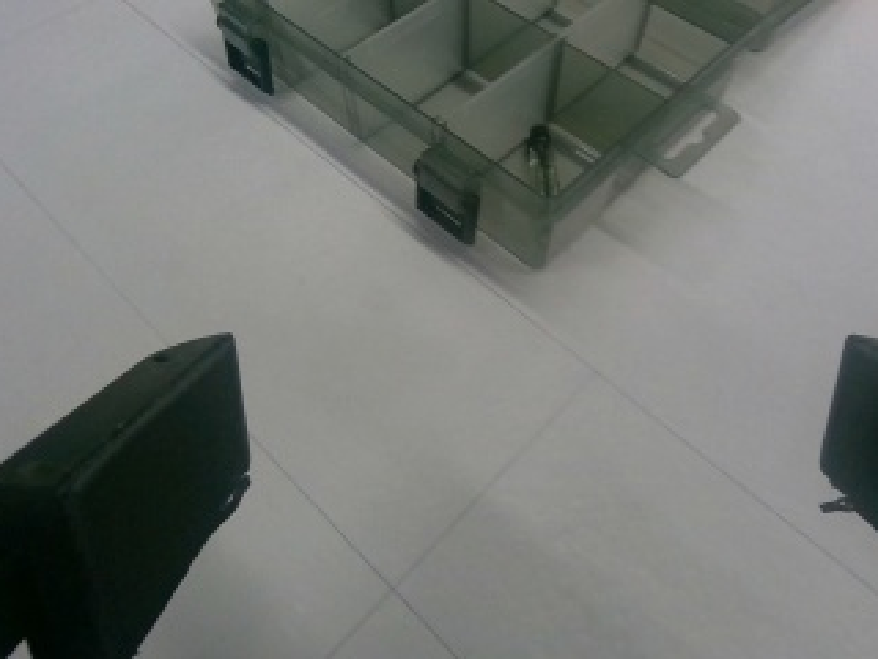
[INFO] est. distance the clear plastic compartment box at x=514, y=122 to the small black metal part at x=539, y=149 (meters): 0.018
